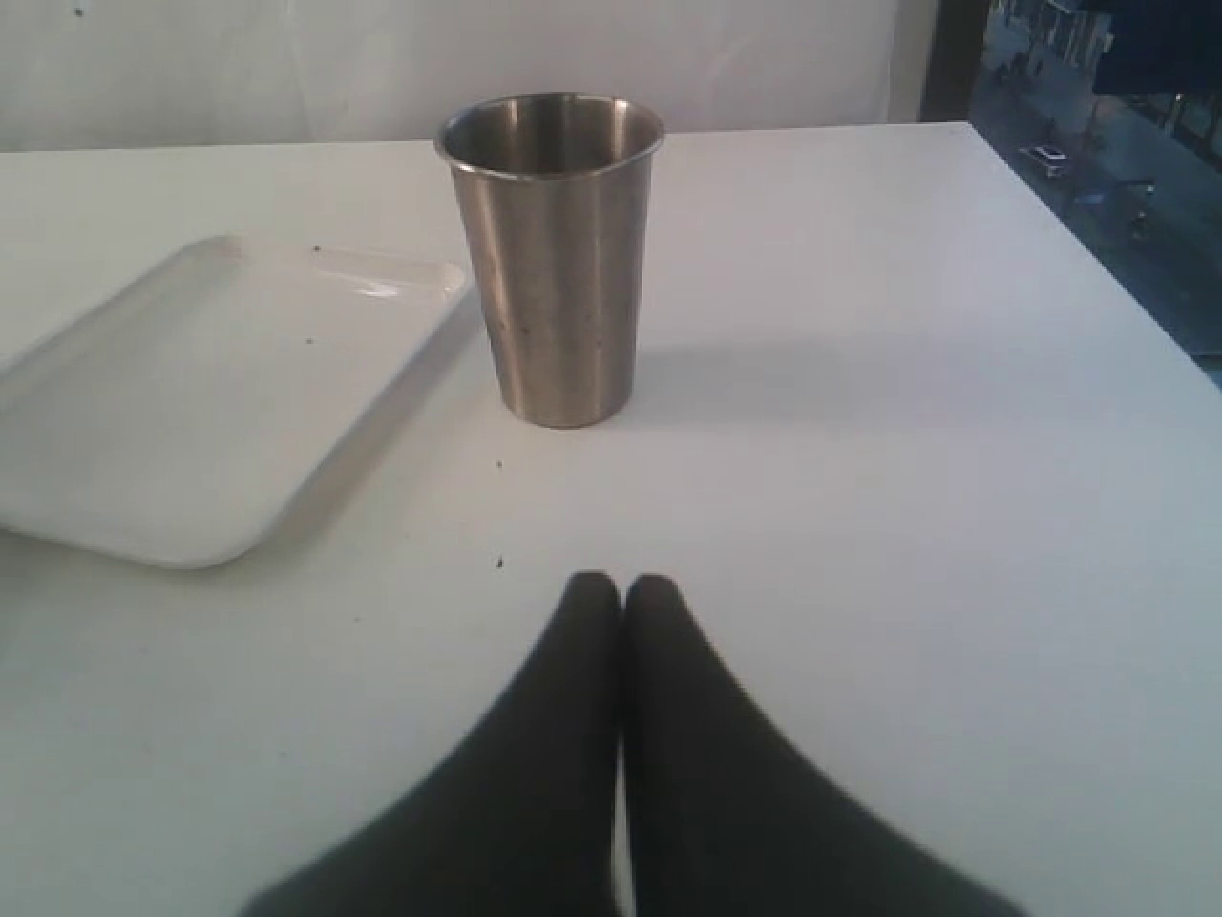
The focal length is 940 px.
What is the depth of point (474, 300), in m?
0.514
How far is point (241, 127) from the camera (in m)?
0.744
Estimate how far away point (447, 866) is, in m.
0.060
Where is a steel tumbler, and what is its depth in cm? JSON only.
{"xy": [556, 258], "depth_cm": 35.0}
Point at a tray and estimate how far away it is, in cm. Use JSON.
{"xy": [212, 383], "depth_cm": 45.0}
